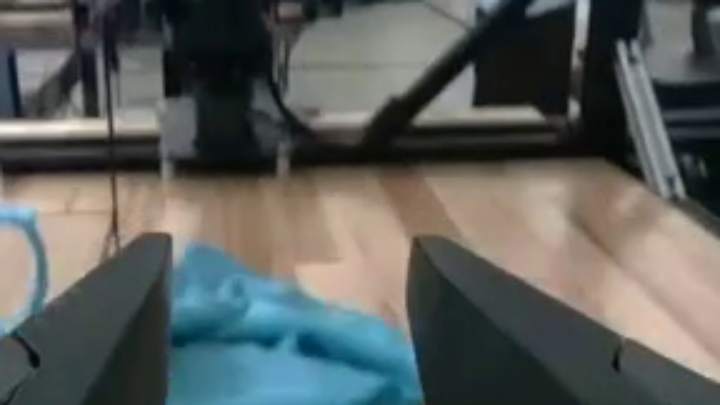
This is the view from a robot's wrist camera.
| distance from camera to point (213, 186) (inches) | 28.7 |
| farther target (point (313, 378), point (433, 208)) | point (433, 208) |
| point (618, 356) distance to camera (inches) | 3.0 |
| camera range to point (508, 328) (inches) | 3.2 |
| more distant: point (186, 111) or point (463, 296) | point (186, 111) |
